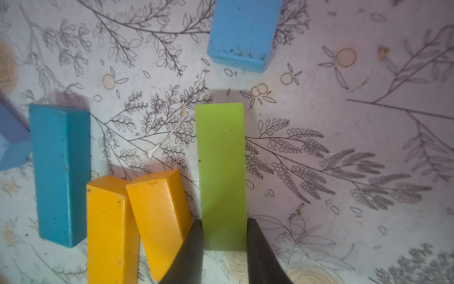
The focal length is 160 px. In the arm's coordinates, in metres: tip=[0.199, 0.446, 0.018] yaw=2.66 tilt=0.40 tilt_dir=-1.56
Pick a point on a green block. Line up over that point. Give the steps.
Green block: at (221, 172)
Where the gripper would land: (225, 230)
Gap right in the picture ≈ 0.000 m
Gap up in the picture ≈ 0.036 m
Picture right, in the arm's axes = (cos(yaw), sin(yaw)) = (cos(2.66), sin(2.66)) = (-0.886, 0.463)
Picture up, in the arm's axes = (-sin(yaw), cos(yaw)) = (-0.463, -0.886)
Move = gap right · picture right + gap up · picture up = 0.000 · (-0.886, 0.463) + 0.036 · (-0.463, -0.886) = (-0.017, -0.032) m
New position = tip + move = (0.199, 0.446) + (-0.017, -0.032) = (0.182, 0.414) m
Distance to move = √((-0.017)² + (-0.032)²) = 0.036 m
Already lined up (within 0.02 m)? 0.036 ≥ 0.02, so no
